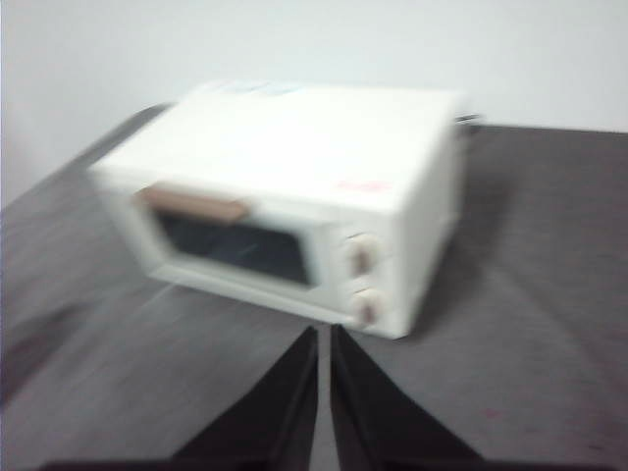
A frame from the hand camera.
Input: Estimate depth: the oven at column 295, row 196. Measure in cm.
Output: 40.0
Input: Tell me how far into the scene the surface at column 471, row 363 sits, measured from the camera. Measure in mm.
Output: 470
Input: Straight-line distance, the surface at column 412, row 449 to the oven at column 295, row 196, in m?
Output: 0.341
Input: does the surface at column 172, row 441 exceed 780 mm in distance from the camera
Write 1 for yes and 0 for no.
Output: 0
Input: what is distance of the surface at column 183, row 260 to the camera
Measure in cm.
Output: 59.4
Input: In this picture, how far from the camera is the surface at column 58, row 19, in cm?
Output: 102.8
